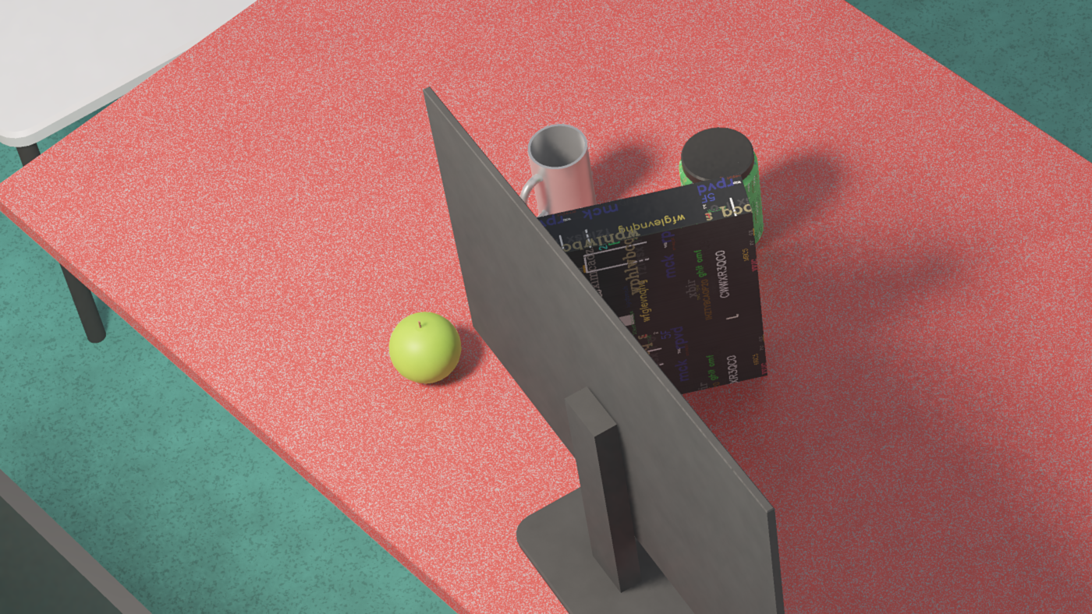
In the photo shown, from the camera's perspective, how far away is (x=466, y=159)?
292.6cm

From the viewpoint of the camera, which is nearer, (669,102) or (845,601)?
(845,601)

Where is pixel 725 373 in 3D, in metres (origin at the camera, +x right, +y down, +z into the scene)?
(0.189, 0.070, 3.245)

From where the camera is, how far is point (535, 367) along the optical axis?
10.105 feet

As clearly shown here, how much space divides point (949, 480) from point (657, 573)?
318 mm

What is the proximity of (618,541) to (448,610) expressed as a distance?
109.3 centimetres

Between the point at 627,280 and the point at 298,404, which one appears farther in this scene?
the point at 298,404

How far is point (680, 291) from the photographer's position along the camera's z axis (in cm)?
312.5

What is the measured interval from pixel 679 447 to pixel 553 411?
0.373 meters

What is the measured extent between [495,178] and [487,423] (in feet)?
1.530

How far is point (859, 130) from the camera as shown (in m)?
3.462

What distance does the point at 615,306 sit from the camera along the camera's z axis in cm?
312.5

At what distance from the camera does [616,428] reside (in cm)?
290.2

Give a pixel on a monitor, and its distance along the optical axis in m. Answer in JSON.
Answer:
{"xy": [611, 415], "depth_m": 2.906}

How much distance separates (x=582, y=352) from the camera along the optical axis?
113.74 inches

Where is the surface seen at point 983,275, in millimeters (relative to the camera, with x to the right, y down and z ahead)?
(473, -34, 3313)

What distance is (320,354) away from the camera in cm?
334.9

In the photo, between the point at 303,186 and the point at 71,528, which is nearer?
the point at 303,186
